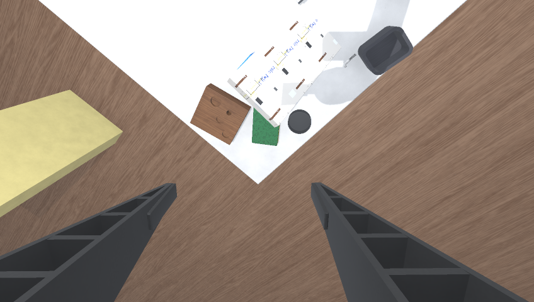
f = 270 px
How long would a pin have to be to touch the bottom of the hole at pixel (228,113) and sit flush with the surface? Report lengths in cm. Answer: 2
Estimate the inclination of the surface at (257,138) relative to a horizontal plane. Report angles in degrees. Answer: 0
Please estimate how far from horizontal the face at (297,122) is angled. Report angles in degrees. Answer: 0
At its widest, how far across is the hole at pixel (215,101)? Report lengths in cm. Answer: 3
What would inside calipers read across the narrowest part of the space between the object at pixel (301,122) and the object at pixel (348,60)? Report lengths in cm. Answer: 13
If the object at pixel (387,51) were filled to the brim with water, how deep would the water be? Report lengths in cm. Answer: 5
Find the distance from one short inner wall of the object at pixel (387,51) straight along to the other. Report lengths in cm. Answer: 7
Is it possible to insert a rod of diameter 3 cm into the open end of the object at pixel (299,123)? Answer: yes
